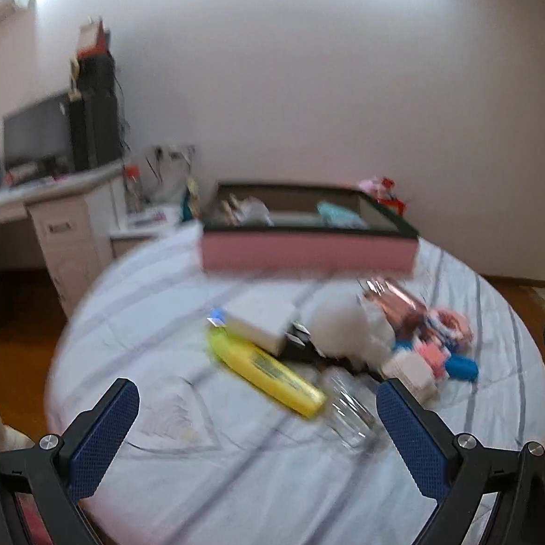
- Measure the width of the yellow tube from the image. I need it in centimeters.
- ~2.5 centimetres.
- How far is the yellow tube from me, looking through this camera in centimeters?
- ~20.5 centimetres.
